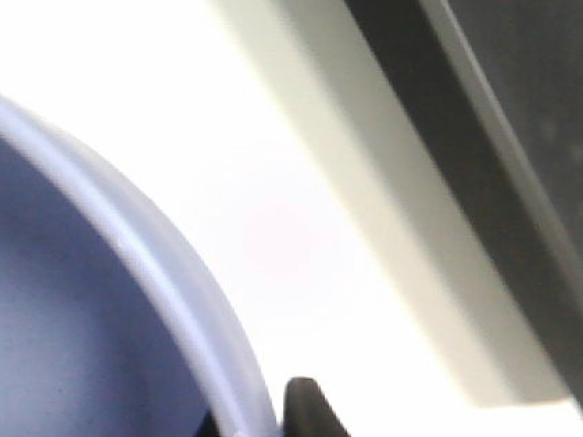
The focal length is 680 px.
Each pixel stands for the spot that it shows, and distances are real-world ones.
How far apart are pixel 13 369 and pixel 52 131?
0.058 m

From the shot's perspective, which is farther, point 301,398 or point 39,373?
point 39,373

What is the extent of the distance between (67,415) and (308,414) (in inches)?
2.88

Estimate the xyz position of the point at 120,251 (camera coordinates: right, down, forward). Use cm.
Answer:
(-2.8, 0.5, 10.8)

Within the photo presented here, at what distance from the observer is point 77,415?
0.483 feet

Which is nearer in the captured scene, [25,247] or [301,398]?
[301,398]

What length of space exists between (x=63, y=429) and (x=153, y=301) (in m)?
0.064

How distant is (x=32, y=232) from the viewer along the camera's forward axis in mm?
145

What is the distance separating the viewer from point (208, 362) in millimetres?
103

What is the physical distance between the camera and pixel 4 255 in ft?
0.479

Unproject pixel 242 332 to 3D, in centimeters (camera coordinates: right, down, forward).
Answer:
(-0.9, 2.0, 12.0)

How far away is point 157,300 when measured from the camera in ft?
0.332

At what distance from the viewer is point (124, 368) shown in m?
0.148

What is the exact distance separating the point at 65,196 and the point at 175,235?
0.025 meters

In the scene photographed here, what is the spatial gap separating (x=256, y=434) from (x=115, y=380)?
0.213 ft

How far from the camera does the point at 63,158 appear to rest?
0.122 m

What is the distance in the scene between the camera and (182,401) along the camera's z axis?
5.74 inches

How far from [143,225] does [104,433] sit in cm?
5.9

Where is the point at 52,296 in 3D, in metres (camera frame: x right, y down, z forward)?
(-0.052, 0.017, 0.147)

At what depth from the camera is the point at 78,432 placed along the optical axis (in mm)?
147
